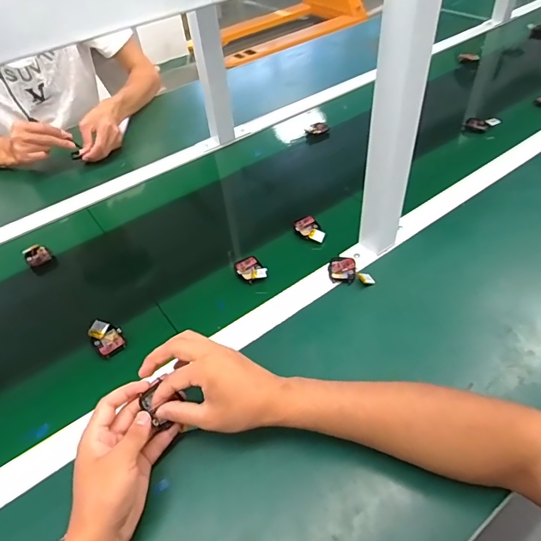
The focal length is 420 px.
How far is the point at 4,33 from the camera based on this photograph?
0.812 ft

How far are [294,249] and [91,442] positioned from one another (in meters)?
0.374

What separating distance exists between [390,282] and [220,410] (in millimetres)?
316

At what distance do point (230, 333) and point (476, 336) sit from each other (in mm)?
315

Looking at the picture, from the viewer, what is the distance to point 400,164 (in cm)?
51.2

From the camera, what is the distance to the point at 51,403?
533 mm

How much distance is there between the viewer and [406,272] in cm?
60.2

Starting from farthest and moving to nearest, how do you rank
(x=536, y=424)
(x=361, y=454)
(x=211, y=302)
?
(x=211, y=302)
(x=361, y=454)
(x=536, y=424)

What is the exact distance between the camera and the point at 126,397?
415mm

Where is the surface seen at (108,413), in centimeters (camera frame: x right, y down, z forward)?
(-15.7, 13.8, 40.5)

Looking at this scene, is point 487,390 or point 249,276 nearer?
point 487,390

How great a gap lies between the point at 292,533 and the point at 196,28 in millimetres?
744

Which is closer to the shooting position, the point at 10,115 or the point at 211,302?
the point at 211,302

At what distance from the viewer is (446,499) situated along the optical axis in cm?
39.0

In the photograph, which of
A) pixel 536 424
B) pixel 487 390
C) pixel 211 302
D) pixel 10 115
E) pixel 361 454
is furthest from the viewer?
pixel 10 115

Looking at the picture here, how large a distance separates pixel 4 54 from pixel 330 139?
2.177 ft

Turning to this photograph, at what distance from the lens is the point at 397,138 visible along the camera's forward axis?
1.579 feet

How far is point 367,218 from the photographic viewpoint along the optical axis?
1.914 ft

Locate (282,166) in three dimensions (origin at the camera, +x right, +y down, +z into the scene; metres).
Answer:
(0.027, -0.227, 0.908)

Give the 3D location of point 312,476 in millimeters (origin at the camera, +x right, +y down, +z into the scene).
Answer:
(42, 204, 413)

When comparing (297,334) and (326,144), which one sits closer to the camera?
(297,334)

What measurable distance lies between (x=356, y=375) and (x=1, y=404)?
44.2cm

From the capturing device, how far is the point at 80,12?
0.890 feet
